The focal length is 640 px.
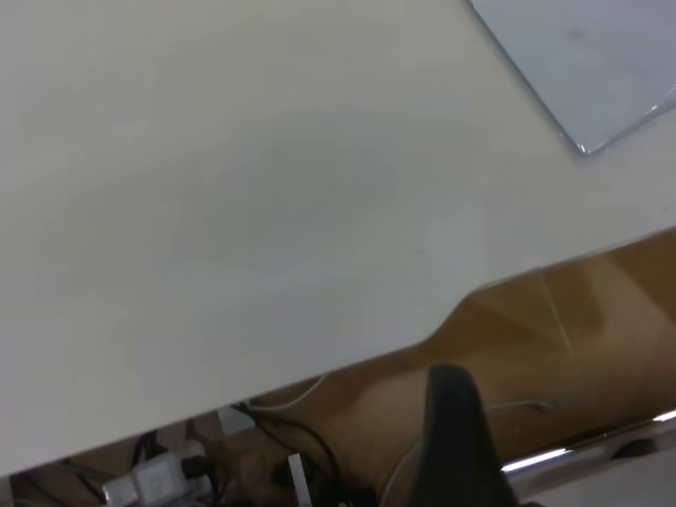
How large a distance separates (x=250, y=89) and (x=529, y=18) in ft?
0.708

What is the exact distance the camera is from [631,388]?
4.111ft

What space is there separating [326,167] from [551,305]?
94.0 centimetres

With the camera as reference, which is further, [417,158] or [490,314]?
[490,314]

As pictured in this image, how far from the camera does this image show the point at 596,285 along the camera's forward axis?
1299mm

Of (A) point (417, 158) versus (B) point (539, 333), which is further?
(B) point (539, 333)

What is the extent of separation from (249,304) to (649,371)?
1.061 meters

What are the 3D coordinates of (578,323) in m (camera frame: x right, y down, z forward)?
(0.458, 0.123, 1.281)

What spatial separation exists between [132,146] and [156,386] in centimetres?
17.4

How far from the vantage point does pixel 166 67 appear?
1.598ft

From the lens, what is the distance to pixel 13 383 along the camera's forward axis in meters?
0.432

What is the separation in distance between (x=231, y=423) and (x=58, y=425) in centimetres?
90.2

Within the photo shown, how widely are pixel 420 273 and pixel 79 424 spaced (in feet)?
0.806

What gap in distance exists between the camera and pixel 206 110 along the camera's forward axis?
47.8 cm

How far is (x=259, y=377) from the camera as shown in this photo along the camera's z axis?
0.428 metres

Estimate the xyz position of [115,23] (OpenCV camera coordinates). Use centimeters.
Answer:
(-17.4, -18.1, 49.6)

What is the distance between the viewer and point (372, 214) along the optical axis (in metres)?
0.457

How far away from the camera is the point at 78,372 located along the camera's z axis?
433mm

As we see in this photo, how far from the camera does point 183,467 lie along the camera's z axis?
1274mm

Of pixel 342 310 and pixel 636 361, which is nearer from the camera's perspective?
pixel 342 310

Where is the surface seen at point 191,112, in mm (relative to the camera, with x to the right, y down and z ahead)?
(-113, -110, 478)
